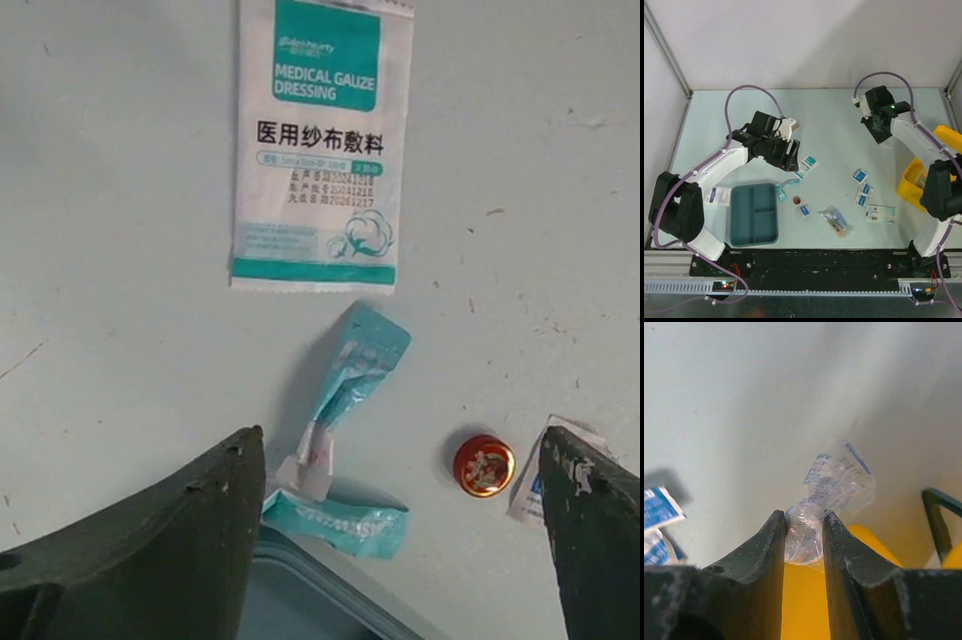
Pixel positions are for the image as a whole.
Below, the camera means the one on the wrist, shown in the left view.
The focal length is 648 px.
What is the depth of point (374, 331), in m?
0.242
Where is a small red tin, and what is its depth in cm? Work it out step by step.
Location: (484, 466)
Edges: (461, 488), (506, 444)
Apparent span = √((506 − 461)² + (488 − 444)²) = 63 px
Actual span ≈ 2.6 cm
Depth = focal length × actual span / apparent span = 648 × 2.6 / 63 = 26.7 cm
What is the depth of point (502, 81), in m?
0.240
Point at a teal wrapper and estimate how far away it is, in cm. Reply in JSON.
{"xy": [348, 377], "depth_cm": 24.1}
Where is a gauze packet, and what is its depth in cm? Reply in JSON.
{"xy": [322, 143], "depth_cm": 22.4}
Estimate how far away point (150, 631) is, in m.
0.083
